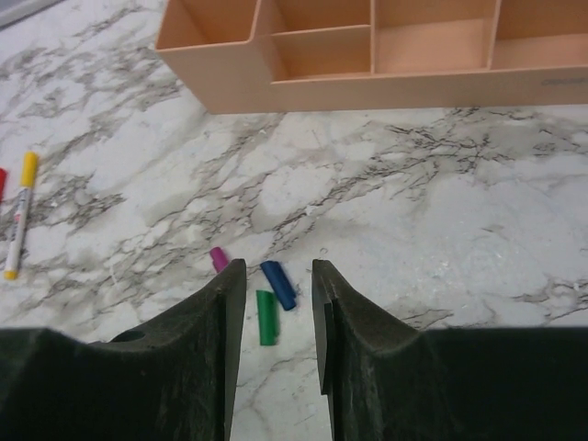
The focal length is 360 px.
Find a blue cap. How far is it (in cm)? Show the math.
Pixel: (277, 285)
Edge pixels: (268, 261), (293, 308)
Size in pixels = sqrt((293 - 268)^2 + (308 - 261)^2) = 53 px
Real size: about 4.1 cm
Depth = focal length * real size / size in pixels = 360 * 4.1 / 53 = 27.8 cm
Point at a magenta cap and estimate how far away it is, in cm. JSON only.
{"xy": [219, 259], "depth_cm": 29.7}
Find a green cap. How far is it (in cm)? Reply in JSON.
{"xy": [265, 317], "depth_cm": 27.2}
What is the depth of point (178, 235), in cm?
32.5
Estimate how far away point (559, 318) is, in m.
0.23
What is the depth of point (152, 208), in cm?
34.2
